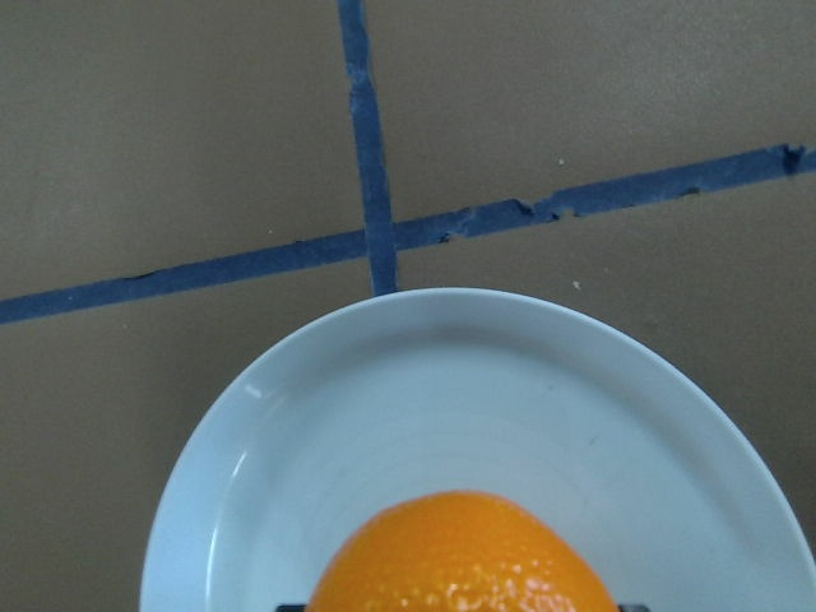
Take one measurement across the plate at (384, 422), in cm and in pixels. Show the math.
Real span ≈ 16.3 cm
Edge pixels: (184, 450), (752, 450)
Span in pixels = 752 − 184 = 568 px
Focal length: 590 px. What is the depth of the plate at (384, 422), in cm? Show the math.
Depth = focal length × real span / span in pixels = 590 × 16.3 / 568 = 16.9 cm
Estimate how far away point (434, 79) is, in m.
0.203
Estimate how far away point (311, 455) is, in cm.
19.0
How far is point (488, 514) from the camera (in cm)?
13.8
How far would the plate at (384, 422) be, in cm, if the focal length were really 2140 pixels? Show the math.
Depth = focal length × real span / span in pixels = 2140 × 16.3 / 568 = 61.4 cm
